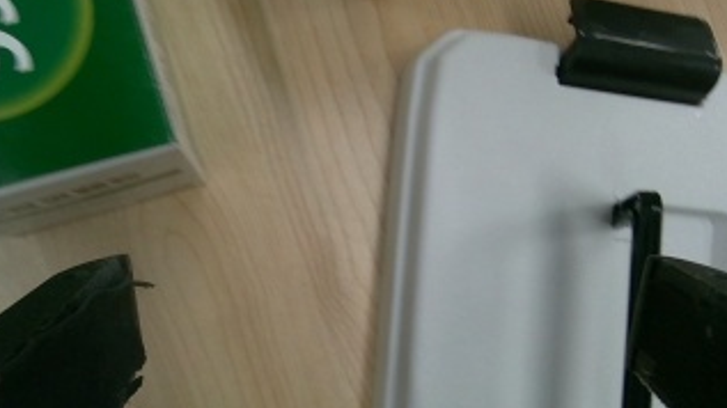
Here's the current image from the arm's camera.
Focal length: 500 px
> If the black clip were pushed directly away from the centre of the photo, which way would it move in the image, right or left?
right
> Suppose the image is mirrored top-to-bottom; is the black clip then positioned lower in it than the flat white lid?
yes
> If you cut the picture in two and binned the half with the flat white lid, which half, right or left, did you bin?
right
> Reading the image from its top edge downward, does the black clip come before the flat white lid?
yes
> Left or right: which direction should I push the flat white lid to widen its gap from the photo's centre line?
right
